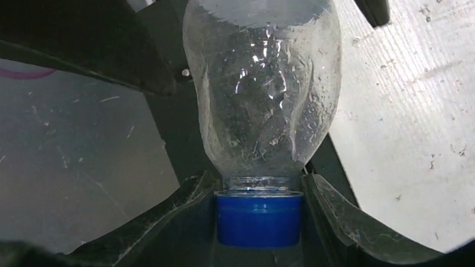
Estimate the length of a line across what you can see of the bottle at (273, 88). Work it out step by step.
True span ~ 5.0 cm
Edges: (196, 88), (339, 88)
Apparent span = 339 - 196 = 143 px
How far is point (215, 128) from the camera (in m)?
0.12
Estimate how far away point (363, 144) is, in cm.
36.0
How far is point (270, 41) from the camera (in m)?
0.11
